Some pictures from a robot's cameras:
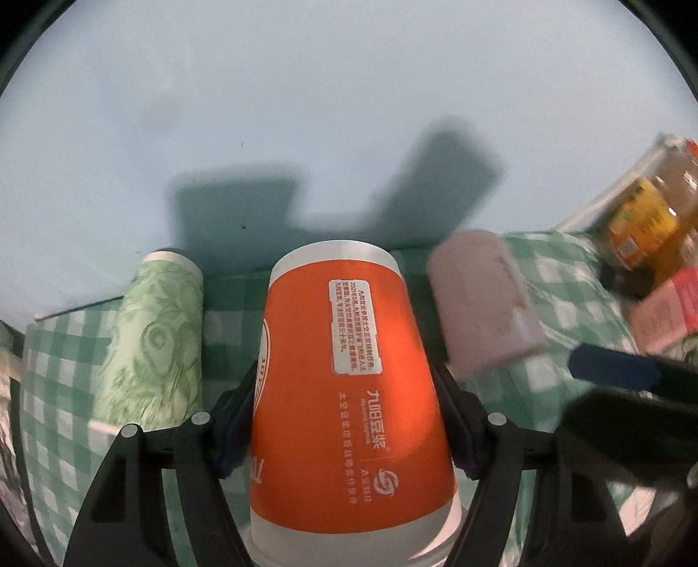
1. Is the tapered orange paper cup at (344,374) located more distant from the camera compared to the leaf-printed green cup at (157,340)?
no
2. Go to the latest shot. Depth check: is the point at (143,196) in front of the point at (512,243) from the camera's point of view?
yes
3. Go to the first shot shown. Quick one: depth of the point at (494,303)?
170 millimetres
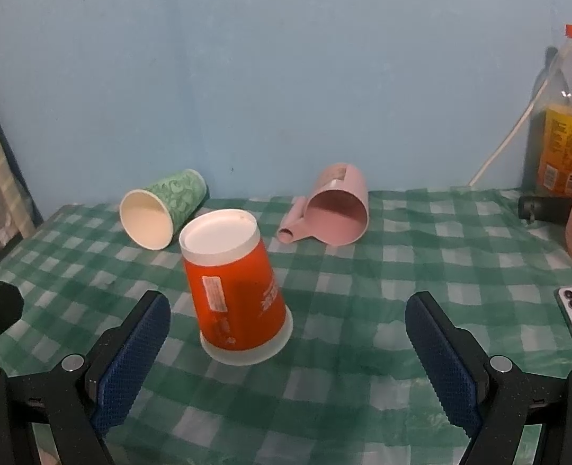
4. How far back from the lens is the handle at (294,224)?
388 millimetres
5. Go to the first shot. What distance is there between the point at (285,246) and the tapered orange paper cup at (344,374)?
160 millimetres
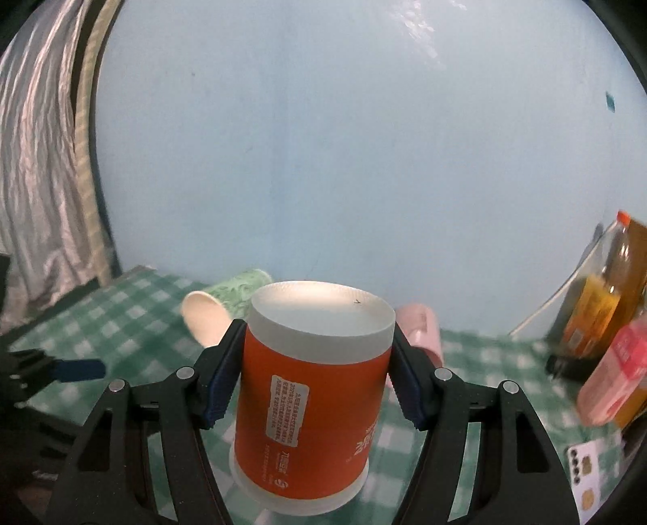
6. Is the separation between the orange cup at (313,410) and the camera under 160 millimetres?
yes
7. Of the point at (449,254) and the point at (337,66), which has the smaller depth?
the point at (337,66)
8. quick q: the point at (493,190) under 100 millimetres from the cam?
no
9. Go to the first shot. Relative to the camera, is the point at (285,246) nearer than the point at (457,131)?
no
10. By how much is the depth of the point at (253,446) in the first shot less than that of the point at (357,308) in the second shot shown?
222 millimetres
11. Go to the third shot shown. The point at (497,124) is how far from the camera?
223 millimetres
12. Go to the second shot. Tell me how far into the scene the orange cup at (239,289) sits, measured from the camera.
228 millimetres
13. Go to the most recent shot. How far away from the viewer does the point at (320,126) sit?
295 millimetres
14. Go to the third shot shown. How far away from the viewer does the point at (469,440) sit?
175 millimetres
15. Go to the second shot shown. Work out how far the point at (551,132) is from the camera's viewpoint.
328 millimetres
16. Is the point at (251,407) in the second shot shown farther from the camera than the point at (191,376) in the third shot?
yes
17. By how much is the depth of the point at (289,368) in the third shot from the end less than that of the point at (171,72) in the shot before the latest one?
349 millimetres
